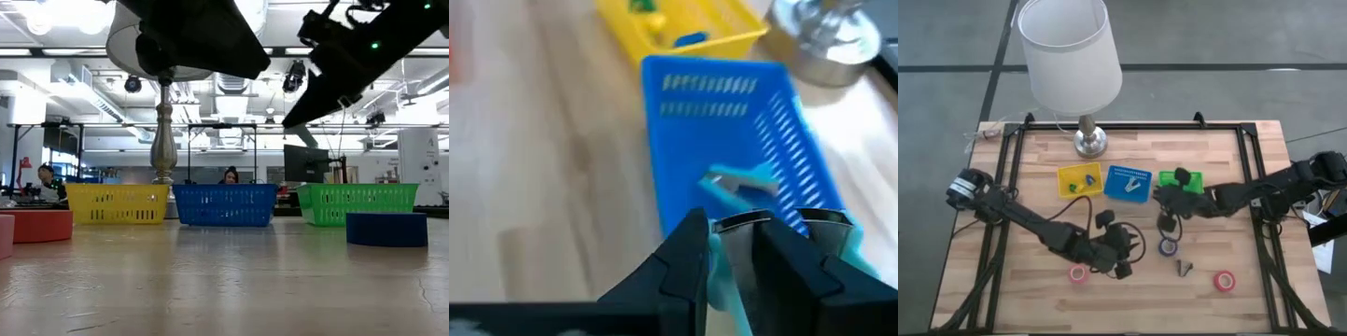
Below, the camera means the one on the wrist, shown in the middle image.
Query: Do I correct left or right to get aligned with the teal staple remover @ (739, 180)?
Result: right
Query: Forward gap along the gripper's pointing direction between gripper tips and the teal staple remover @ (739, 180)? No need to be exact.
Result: Approx. 15 centimetres.
